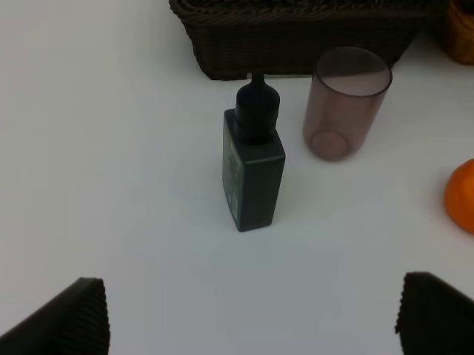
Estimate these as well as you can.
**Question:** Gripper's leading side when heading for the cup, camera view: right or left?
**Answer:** right

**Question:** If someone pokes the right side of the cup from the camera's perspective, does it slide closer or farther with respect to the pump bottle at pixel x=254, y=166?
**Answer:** closer

